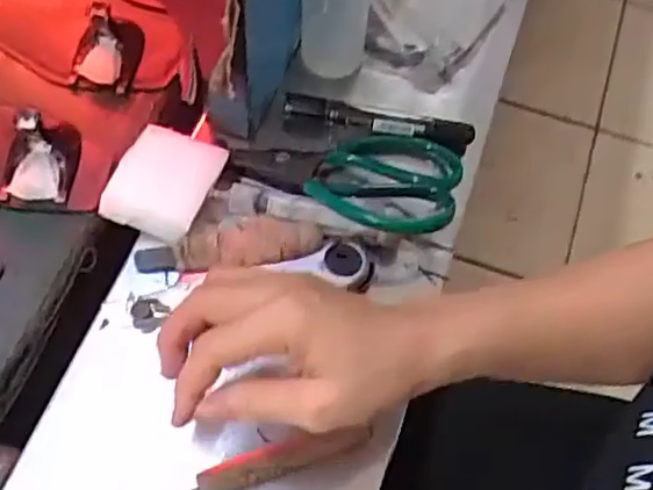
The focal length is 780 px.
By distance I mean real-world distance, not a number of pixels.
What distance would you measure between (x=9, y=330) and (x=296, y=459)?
211 millimetres

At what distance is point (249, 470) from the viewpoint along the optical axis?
1.407 feet

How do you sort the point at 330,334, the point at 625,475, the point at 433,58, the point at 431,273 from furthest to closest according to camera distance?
the point at 433,58 > the point at 431,273 > the point at 330,334 > the point at 625,475

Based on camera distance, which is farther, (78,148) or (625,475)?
(78,148)

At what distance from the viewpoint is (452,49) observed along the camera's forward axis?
580 millimetres

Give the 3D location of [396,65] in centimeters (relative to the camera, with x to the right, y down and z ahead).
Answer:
(5.2, -13.3, 58.5)

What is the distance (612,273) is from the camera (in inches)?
17.23

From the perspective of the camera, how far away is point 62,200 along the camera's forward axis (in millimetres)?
543

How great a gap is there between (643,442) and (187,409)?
0.678 feet

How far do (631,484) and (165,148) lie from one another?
1.121ft

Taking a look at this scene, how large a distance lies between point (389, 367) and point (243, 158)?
0.692ft

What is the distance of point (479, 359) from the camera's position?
0.398 m

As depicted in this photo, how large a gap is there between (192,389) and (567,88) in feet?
4.213

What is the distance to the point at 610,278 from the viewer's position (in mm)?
436

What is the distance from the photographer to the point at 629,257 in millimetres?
445

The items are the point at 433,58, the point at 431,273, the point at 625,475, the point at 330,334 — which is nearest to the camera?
the point at 625,475

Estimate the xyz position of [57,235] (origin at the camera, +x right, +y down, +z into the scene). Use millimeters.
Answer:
(-180, -7, 525)

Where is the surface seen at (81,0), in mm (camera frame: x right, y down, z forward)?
(-183, -183, 589)

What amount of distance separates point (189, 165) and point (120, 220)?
5.7 centimetres

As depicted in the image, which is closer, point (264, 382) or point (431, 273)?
point (264, 382)

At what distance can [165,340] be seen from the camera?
0.400 meters

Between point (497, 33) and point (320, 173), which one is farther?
point (497, 33)

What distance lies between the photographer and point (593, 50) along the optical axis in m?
1.537
